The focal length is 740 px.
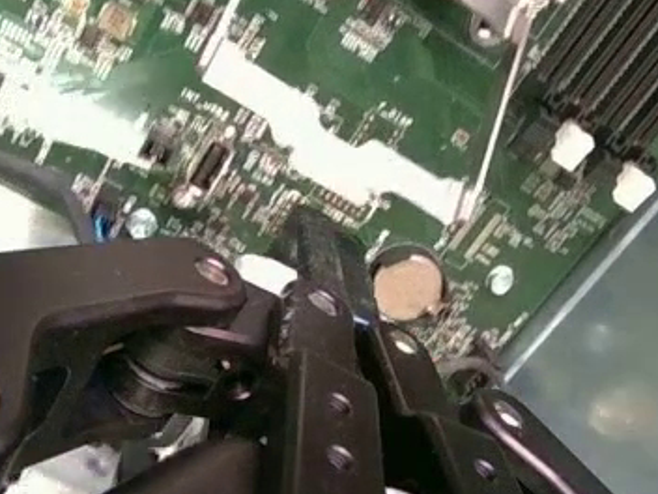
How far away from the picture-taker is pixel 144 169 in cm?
19.1

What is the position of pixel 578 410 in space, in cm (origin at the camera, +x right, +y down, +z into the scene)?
(7.4, 4.9, 22.3)

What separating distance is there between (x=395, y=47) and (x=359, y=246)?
0.055 meters

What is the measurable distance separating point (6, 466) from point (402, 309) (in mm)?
153

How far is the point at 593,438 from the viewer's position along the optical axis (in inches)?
9.00

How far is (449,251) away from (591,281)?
0.040m

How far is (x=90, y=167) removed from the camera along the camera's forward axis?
0.622 feet

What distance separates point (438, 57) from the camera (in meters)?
0.189

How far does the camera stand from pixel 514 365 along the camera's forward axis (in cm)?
22.2

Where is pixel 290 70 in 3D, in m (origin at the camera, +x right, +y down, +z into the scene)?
(-0.010, -0.044, 0.186)

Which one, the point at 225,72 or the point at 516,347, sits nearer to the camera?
the point at 225,72

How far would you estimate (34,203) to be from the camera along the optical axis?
204 millimetres

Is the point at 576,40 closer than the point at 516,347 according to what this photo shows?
Yes

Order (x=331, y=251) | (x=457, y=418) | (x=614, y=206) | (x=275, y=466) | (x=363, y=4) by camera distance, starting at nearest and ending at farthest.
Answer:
(x=275, y=466), (x=457, y=418), (x=331, y=251), (x=363, y=4), (x=614, y=206)

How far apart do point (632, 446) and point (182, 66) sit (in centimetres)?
17.6

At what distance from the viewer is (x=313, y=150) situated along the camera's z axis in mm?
195

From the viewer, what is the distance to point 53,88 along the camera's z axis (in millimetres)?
180

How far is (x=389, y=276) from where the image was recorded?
206mm

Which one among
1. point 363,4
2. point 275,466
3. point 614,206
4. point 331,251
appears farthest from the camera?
point 614,206

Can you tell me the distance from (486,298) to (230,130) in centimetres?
8.9

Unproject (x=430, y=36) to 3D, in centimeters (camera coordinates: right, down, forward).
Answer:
(2.5, -5.1, 18.7)

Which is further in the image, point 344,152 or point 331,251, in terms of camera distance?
point 344,152

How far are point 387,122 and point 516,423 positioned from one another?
0.317 feet
